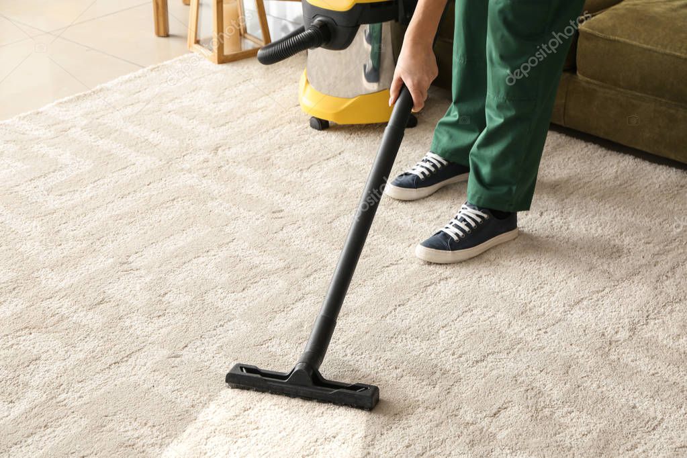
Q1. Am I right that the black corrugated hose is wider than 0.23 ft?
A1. No.

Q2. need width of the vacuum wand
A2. 0.1 ft.

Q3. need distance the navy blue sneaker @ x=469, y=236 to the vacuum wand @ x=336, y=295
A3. 1.6 ft.

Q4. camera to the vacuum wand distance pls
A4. 7.7 ft.

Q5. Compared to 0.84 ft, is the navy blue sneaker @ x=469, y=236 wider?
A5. No.

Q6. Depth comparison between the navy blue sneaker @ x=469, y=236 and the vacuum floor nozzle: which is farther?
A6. The navy blue sneaker.

